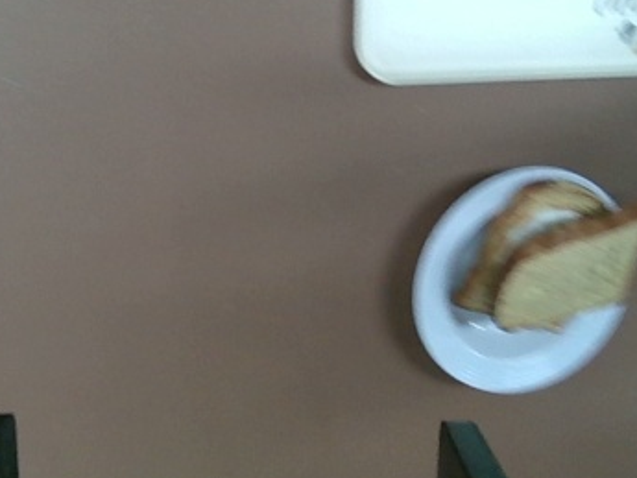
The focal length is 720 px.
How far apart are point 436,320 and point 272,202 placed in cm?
18.9

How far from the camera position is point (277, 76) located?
0.59m

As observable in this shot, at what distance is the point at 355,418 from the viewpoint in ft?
2.33

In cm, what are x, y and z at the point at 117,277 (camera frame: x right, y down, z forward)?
(-17.2, 3.3, 60.3)

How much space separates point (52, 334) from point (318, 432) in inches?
10.56

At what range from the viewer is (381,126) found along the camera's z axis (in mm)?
629

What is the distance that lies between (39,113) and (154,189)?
0.11 meters

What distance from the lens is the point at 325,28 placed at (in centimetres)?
59.0

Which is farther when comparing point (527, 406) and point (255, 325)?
point (527, 406)

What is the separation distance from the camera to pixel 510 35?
634 millimetres

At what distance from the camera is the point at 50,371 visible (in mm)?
612

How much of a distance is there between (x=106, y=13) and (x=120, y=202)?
152mm

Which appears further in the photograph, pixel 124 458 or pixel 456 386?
pixel 456 386

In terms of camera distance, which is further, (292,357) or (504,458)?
(504,458)

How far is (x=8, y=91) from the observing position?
0.54 m

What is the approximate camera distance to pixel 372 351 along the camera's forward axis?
2.277 feet

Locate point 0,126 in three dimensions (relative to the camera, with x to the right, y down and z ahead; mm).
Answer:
(-249, -88, 541)

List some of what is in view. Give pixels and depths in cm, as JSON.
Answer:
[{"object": "plate", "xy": [455, 329], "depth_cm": 68.5}]
